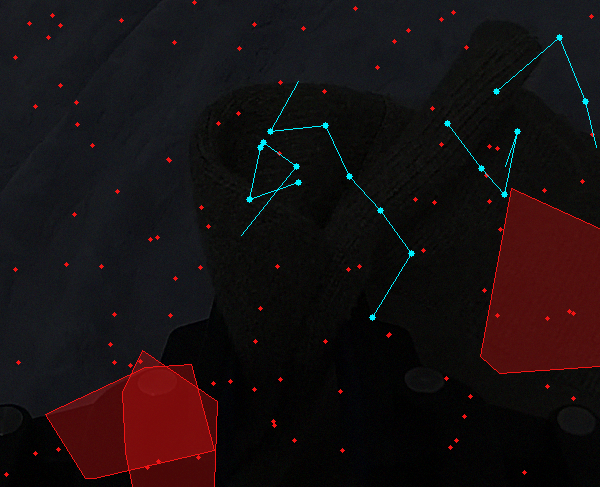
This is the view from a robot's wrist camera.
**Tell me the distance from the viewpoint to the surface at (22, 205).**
24.2 centimetres.

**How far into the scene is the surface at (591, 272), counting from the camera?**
15.0 centimetres.

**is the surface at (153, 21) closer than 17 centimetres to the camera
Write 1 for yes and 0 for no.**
0

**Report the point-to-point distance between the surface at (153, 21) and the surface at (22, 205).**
12.0 centimetres.

